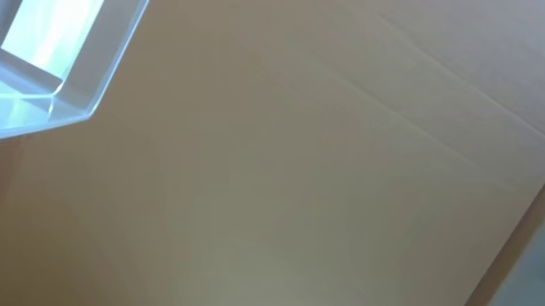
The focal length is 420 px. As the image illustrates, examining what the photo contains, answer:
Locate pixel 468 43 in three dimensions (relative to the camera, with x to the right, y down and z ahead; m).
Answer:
(0.265, -0.149, 0.613)

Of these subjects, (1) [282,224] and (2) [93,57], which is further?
(1) [282,224]

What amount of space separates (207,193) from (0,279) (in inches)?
13.16

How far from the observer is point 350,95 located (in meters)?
0.596

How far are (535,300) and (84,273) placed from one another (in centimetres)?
67.9

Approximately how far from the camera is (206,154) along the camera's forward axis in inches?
22.72

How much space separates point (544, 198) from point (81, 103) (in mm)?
641

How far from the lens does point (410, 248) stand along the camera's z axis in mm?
629

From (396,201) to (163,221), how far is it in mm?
336

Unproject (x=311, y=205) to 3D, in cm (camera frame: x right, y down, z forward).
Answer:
(5.4, 7.5, 60.4)

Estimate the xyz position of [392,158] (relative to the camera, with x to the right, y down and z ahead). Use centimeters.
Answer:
(16.7, 0.9, 61.3)

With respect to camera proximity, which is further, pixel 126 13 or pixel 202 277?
pixel 202 277

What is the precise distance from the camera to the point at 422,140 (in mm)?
617

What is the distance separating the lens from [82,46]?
0.358 meters

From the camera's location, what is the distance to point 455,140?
62.4 centimetres

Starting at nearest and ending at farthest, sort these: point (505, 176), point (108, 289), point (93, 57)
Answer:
point (93, 57), point (108, 289), point (505, 176)

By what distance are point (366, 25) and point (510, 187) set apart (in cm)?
31.5

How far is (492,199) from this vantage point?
640 mm

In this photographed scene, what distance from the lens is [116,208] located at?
569 millimetres

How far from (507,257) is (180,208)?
1.597 ft

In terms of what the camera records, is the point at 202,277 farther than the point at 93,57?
Yes

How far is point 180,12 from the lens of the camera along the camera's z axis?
1.807 ft

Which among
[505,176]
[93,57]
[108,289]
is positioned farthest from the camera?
[505,176]
